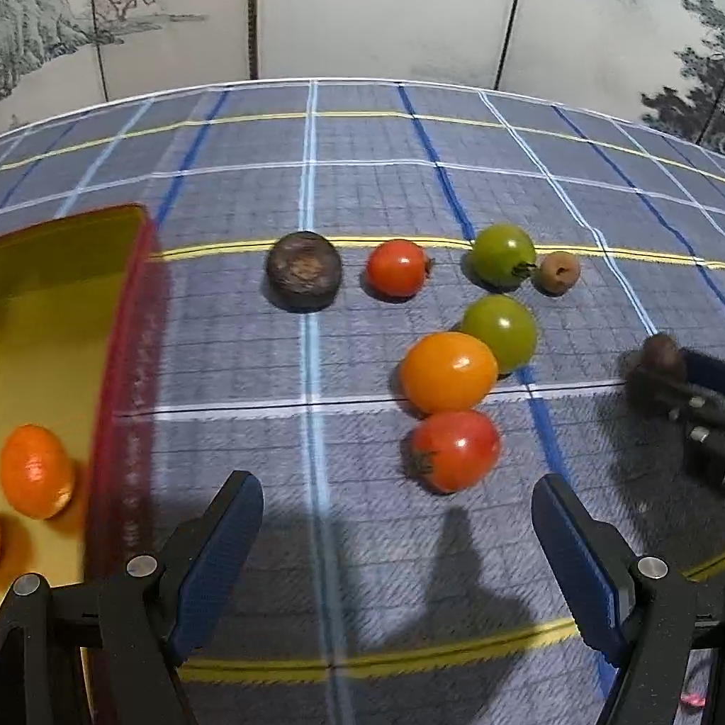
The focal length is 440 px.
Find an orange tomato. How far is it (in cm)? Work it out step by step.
Pixel: (450, 371)
Edge pixels: (399, 377), (497, 366)
Apparent size = sqrt((497 - 399)**2 + (377 - 366)**2) = 99 px
Physical size ~ 4.0 cm
Depth = focal length * physical size / apparent size = 440 * 4.0 / 99 = 17.8 cm
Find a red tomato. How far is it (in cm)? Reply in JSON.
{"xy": [454, 448], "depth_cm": 15.2}
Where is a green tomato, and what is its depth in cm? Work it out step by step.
Pixel: (497, 320)
Edge pixels: (476, 300), (530, 358)
Apparent size = sqrt((530 - 476)**2 + (358 - 300)**2) = 79 px
Physical size ~ 3.6 cm
Depth = focal length * physical size / apparent size = 440 * 3.6 / 79 = 20.1 cm
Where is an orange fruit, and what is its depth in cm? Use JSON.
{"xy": [37, 470], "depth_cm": 12.2}
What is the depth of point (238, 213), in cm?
26.6
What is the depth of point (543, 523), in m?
0.11
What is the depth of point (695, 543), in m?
0.16
